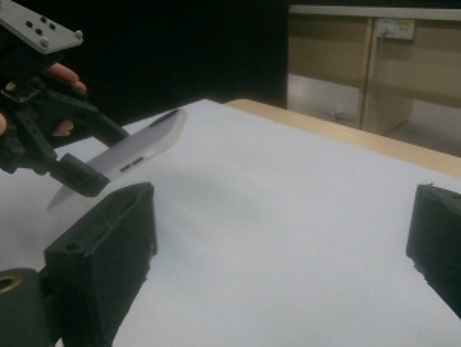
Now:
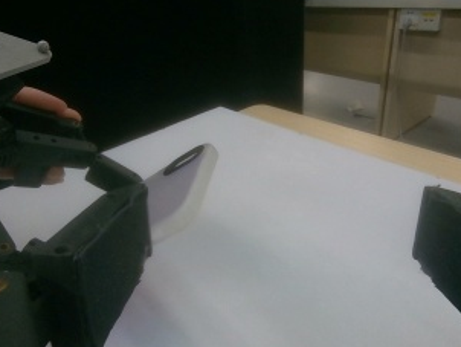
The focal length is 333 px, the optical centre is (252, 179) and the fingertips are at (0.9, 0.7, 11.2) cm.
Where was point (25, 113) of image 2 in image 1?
[52, 79]
